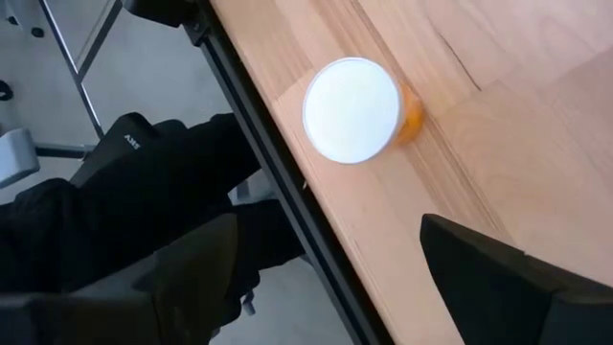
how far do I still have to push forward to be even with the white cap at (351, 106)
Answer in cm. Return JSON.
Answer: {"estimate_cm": 3.8}
